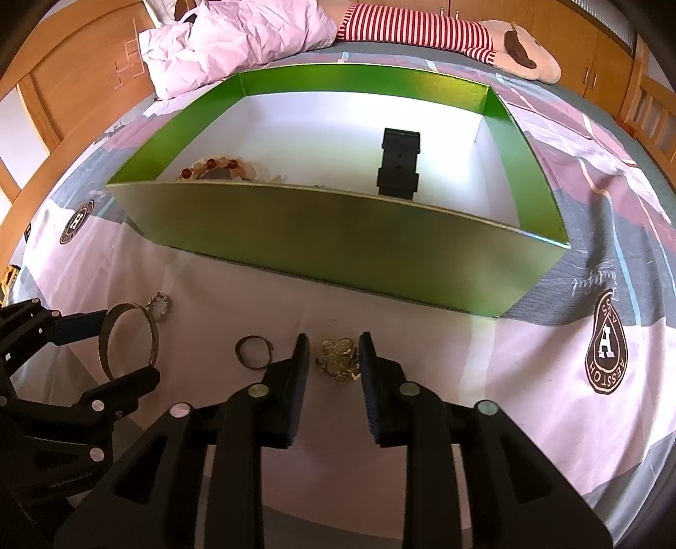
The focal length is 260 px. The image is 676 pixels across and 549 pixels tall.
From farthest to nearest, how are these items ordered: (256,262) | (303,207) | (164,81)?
1. (164,81)
2. (256,262)
3. (303,207)

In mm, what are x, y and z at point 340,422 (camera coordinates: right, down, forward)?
(3, 72, 114)

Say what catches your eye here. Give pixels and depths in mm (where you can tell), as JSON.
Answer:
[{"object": "small dark ring", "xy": [254, 351]}, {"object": "red-striped plush toy", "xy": [423, 29]}, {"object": "beaded bracelet", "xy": [216, 165]}, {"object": "black watch strap", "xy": [399, 168], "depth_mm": 123}, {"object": "gold ornament", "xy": [338, 359], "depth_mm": 125}, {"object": "bangle", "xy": [102, 337]}]

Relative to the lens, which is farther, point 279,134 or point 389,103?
point 279,134

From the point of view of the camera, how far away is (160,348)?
0.452 feet

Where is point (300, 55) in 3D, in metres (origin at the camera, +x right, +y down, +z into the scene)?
(-0.087, -0.566, 0.489)

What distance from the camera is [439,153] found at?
217 mm

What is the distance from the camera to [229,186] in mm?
100

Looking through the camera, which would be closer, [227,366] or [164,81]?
[227,366]

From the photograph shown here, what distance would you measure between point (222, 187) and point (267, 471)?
0.138 metres

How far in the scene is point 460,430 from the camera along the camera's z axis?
63 mm

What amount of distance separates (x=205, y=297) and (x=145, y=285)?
0.206 feet

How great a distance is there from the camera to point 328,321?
14.2cm

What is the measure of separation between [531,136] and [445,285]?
31.9 cm

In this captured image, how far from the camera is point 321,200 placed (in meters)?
0.095

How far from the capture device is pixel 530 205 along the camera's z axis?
0.107 m

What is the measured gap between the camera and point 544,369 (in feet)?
0.363

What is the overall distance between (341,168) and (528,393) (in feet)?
0.710
